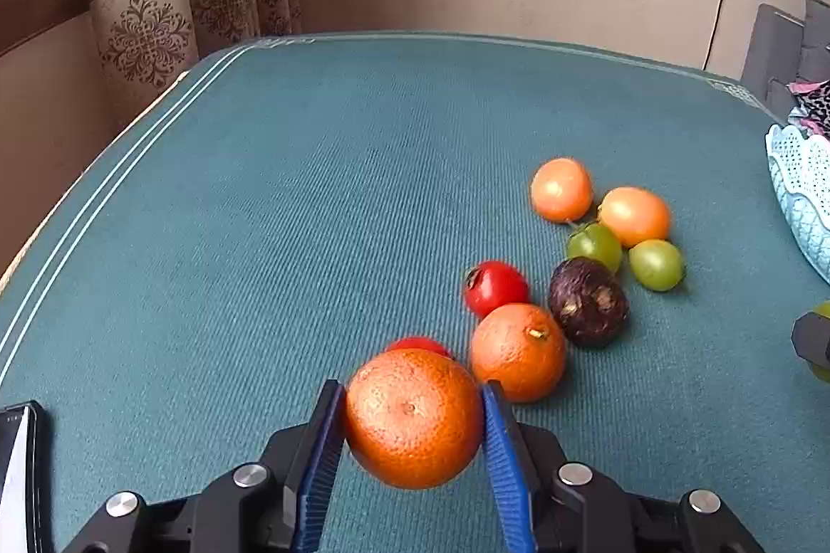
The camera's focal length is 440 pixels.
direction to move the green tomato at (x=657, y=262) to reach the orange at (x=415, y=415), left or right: left
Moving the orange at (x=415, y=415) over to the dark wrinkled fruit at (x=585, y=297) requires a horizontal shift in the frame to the right.
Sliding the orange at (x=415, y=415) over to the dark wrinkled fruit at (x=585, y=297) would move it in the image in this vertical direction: up.
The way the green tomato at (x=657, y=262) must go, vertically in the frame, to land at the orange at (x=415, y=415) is down.
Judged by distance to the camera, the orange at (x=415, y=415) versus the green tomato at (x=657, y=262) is closer.
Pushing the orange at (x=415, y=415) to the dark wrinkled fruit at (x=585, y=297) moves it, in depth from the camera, farther
